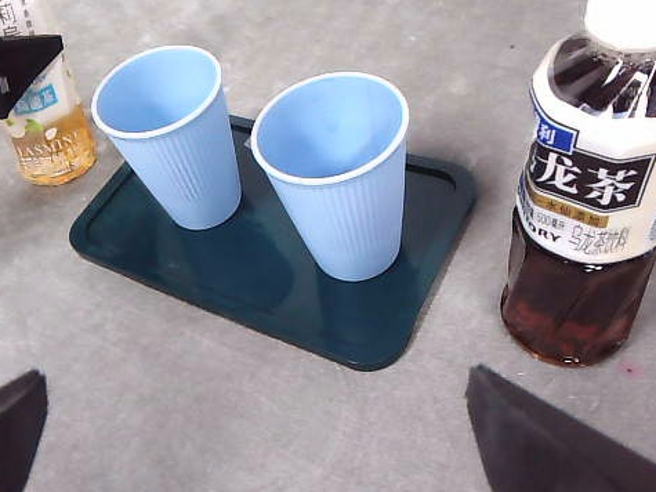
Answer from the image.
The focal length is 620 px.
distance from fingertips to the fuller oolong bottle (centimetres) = 16.2
